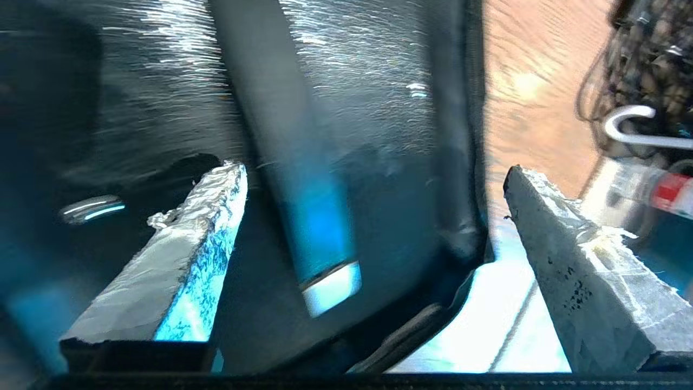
Does the gap between the lens and the surface at <131, 175> exceed 0.6 m? Write 1 for yes and 0 for no.
0
Check if the surface at <589, 101> is closer to camera than the surface at <77, 131>. Write 1 for yes and 0 for no.
0
Estimate how far from the lens the surface at <642, 187> is.
Approx. 0.601 m.
Which one's further back, the surface at <144, 85> or the surface at <406, 78>?
The surface at <406, 78>.
In this picture, how far from the camera is the surface at <106, 25>?
Approx. 0.204 m.
how far between the surface at <642, 187> and the surface at <144, 85>
Approx. 0.751 m.
